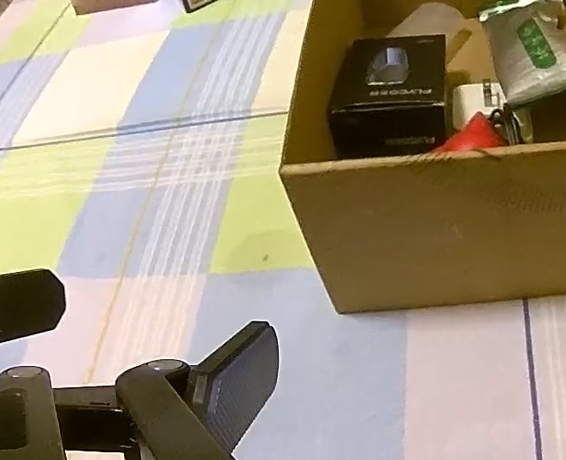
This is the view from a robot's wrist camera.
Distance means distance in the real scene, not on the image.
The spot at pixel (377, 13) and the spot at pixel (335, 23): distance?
It's about 0.131 m.

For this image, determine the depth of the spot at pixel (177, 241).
About 0.501 m.

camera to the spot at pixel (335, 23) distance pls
Around 0.483 m.

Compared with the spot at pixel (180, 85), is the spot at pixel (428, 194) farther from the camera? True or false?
False

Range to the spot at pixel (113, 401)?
Depth: 0.093 m.

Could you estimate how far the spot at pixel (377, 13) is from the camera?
Roughly 0.594 m from the viewpoint.

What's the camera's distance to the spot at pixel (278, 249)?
0.467 m or so.

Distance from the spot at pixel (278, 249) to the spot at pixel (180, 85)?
Close to 0.255 m.

